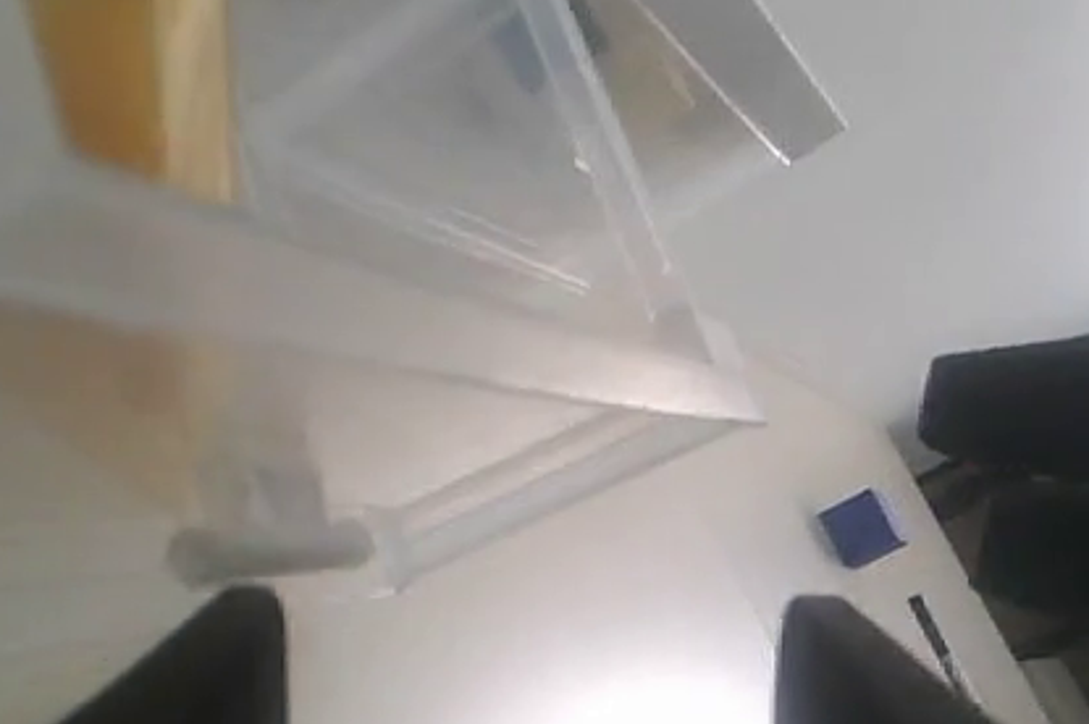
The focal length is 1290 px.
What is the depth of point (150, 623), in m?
0.385
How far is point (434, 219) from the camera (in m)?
0.327
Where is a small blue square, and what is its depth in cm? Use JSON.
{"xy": [859, 525], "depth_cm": 134.2}
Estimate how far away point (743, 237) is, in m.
1.195
